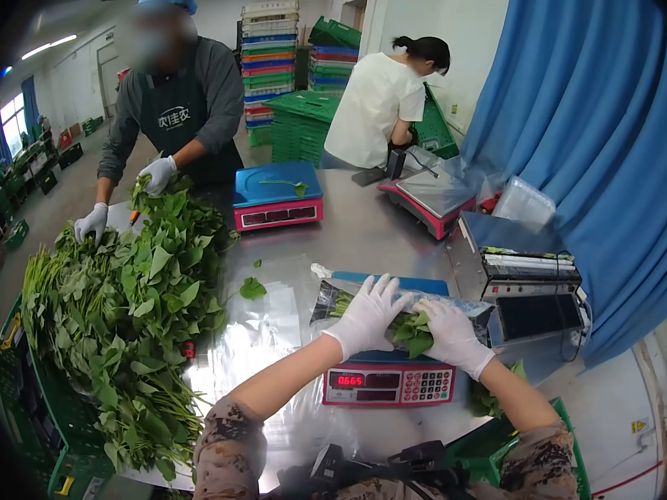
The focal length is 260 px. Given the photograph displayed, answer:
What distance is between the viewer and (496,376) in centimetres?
29.8

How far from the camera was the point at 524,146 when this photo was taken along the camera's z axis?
0.81 meters

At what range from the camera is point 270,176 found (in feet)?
2.73

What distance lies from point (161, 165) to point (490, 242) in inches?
51.08

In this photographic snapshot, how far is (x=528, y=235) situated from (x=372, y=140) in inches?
30.65

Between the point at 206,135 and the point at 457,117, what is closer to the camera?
the point at 206,135

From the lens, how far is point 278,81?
6.855 ft

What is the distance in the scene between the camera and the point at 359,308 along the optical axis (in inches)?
15.36

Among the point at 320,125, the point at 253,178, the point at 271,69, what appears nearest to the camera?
the point at 253,178

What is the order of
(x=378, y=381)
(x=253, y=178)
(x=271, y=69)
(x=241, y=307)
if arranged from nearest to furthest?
1. (x=378, y=381)
2. (x=241, y=307)
3. (x=253, y=178)
4. (x=271, y=69)

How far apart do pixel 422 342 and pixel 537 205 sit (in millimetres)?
814

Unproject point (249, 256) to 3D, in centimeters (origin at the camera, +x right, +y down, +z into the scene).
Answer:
(-25.8, 2.0, 75.5)

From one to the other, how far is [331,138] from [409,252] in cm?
60.8

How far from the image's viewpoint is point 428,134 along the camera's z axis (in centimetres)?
143.4

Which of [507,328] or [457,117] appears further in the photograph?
[457,117]

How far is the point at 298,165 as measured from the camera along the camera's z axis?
34.95 inches

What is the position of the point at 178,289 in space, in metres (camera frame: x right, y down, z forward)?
(-0.367, 0.092, 0.518)

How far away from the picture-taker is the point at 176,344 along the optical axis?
48.9 centimetres

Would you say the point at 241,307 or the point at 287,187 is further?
the point at 287,187

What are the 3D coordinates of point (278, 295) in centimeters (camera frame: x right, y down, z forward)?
(-14.7, 12.0, 66.4)

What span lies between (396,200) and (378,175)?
0.717ft

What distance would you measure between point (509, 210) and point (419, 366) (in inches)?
28.31

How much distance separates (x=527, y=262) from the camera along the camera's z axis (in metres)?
0.59
